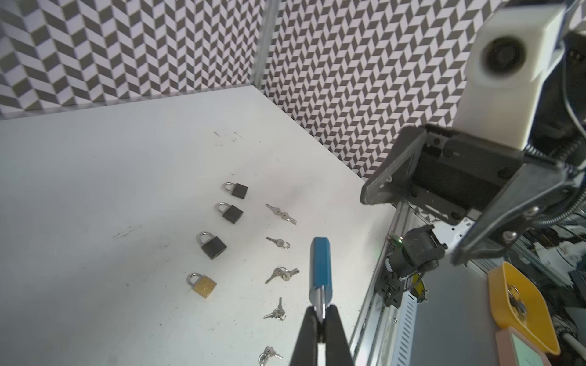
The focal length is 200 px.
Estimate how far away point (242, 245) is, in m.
0.406
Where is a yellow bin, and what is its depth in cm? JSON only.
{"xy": [538, 310], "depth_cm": 65.1}
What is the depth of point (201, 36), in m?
0.564
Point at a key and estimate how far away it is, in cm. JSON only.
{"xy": [277, 271], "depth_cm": 40.6}
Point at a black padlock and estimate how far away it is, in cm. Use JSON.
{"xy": [233, 214], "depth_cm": 42.6}
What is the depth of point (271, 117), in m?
0.722
